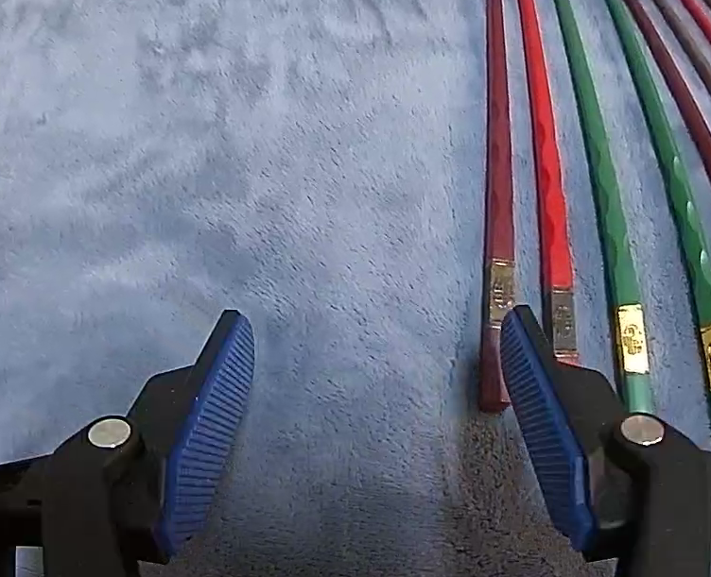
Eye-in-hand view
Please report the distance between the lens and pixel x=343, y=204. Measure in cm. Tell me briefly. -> In this image, the depth of pixel x=343, y=204 is roughly 16.2 cm.
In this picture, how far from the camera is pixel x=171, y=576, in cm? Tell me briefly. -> Seen from the camera, pixel x=171, y=576 lies at a depth of 11.8 cm.
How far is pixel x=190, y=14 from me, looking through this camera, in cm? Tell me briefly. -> Looking through the camera, pixel x=190, y=14 is about 19.7 cm away.
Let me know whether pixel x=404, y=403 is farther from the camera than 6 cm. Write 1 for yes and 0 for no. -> 1
